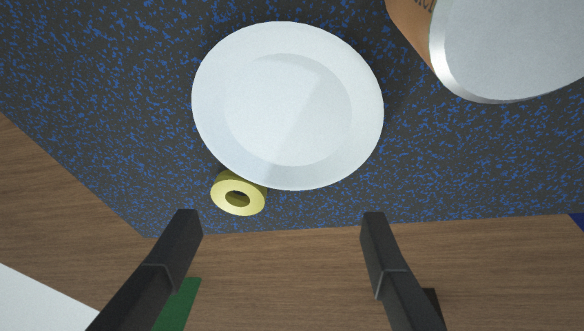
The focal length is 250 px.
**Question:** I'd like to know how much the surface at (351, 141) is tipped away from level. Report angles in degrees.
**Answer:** 30

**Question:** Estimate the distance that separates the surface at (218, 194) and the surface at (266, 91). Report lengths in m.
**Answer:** 0.15

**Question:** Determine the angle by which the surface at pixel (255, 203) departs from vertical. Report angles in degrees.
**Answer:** 90

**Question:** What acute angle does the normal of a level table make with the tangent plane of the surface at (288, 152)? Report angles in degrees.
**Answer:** 90

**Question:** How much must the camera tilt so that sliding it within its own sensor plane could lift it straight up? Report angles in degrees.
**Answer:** 47

